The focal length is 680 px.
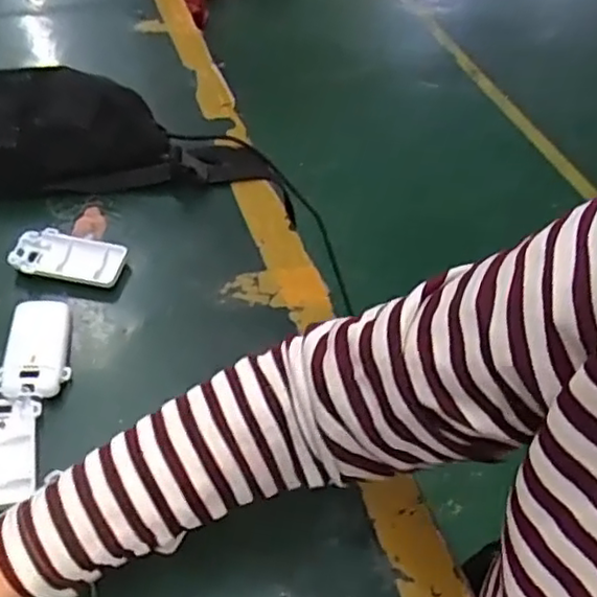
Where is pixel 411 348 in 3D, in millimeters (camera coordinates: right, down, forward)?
(53, 24, 322)

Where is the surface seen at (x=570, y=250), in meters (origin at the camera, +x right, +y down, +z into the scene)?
(0.108, -0.019, 0.273)

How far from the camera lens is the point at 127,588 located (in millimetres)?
405

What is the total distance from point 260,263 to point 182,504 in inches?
11.96

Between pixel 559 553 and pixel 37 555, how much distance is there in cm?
24.2

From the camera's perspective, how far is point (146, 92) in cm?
92.7

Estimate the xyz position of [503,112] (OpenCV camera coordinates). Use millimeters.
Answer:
(754, -685, 2527)

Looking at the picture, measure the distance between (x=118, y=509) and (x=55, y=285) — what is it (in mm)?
293

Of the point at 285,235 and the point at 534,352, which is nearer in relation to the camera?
the point at 534,352

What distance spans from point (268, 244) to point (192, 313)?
0.349 feet

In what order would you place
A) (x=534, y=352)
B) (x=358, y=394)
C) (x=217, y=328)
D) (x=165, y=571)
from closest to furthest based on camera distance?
(x=534, y=352) → (x=358, y=394) → (x=165, y=571) → (x=217, y=328)

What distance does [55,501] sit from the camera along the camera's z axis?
13.74 inches

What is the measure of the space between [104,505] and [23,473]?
142mm

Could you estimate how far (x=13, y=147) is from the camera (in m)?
0.660

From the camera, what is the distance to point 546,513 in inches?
10.84

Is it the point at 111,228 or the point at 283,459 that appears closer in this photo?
the point at 283,459

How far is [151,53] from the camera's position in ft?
3.037

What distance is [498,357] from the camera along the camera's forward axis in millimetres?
289

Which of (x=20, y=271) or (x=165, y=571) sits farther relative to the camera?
(x=20, y=271)

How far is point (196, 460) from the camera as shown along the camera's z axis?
0.355 meters

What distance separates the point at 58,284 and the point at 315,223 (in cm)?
28.9

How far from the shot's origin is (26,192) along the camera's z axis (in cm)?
67.2

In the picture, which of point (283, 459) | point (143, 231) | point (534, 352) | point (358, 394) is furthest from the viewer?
point (143, 231)
